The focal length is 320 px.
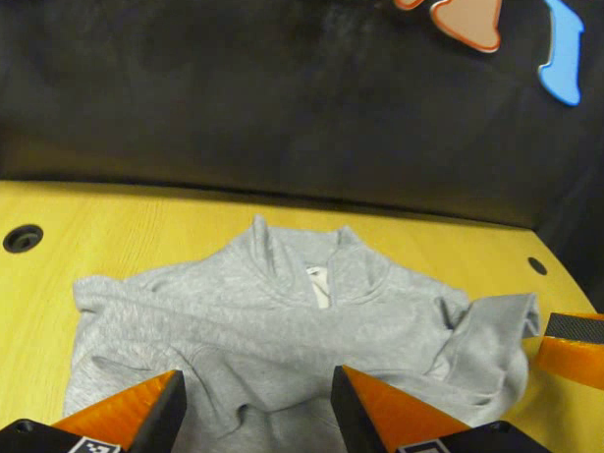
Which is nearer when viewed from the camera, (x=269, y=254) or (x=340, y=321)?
(x=340, y=321)

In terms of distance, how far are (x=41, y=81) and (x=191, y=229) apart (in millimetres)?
273

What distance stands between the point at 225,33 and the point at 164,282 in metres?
0.275

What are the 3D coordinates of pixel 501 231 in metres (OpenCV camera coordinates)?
(0.407, 0.005, 0.548)

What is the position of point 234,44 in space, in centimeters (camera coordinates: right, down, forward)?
(-6.0, -20.6, 25.9)

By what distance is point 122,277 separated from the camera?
251mm

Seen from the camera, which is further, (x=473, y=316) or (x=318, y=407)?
(x=473, y=316)

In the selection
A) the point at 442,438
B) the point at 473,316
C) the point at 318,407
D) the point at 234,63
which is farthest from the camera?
the point at 234,63

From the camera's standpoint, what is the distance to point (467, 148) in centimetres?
39.7

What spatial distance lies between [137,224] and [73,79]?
0.207 meters

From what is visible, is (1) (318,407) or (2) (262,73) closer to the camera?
(1) (318,407)

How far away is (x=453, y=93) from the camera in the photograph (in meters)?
0.334

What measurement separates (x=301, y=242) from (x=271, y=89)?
19.3 centimetres

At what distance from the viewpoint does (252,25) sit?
24.7 cm

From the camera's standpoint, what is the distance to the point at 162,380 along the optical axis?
0.397 feet

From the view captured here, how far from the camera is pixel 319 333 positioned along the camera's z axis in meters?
0.254

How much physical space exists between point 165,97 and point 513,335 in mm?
411

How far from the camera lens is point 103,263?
25.7 centimetres

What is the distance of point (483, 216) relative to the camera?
1.678ft

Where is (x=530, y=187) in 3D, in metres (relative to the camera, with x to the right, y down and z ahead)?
(0.437, -0.090, 0.477)

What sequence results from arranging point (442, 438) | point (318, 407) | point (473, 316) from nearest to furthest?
point (442, 438)
point (318, 407)
point (473, 316)

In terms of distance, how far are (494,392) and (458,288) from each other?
0.194 meters

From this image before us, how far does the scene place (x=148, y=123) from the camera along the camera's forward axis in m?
0.301
